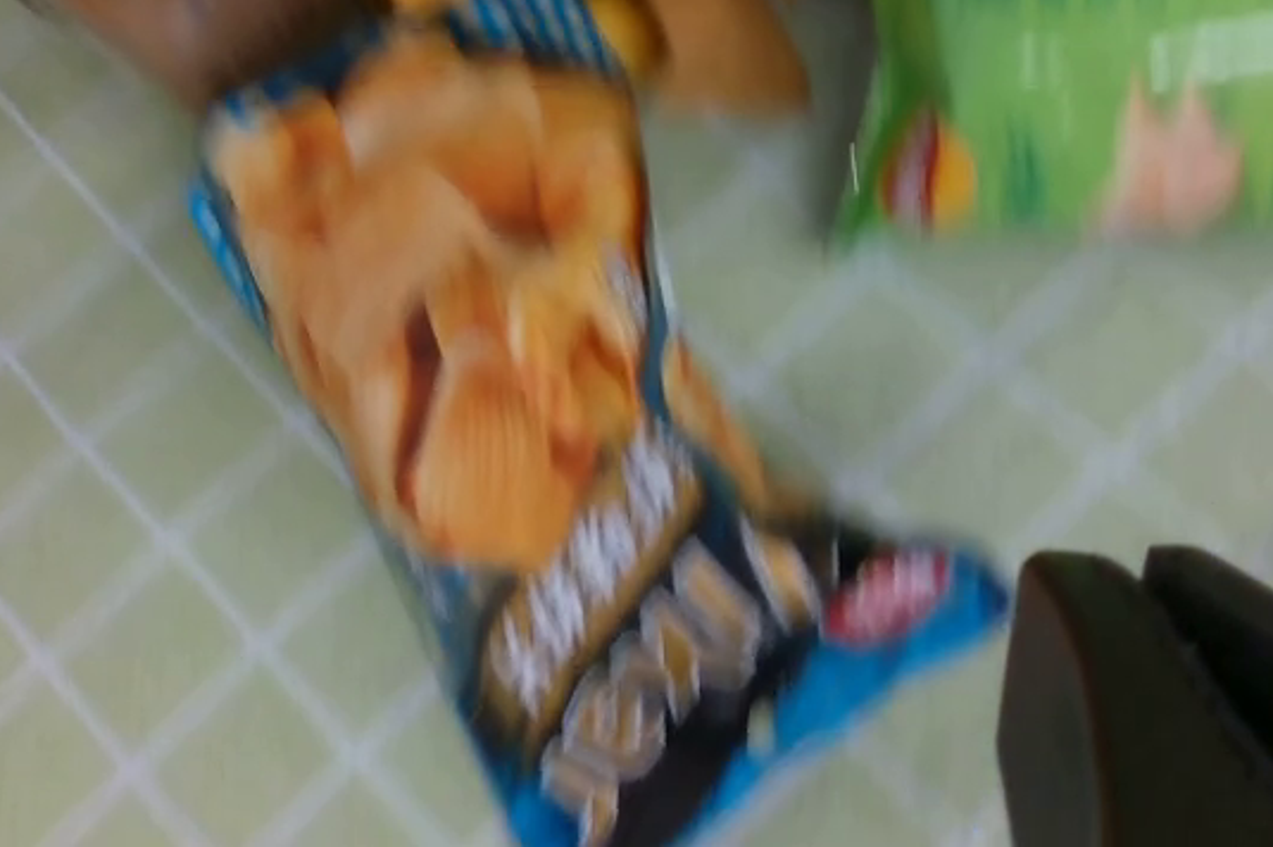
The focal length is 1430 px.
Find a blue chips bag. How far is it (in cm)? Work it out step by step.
Position in the image: (424, 203)
Opposite edges: (301, 66), (789, 755)
Apparent size = sqrt((789 - 301)**2 + (755 - 66)**2) = 844 px
Actual size ~ 21.6 cm
Distance = focal length * actual size / apparent size = 1430 * 21.6 / 844 = 36.6 cm
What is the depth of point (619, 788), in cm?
34.0
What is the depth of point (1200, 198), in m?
0.344
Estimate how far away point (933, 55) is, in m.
0.346
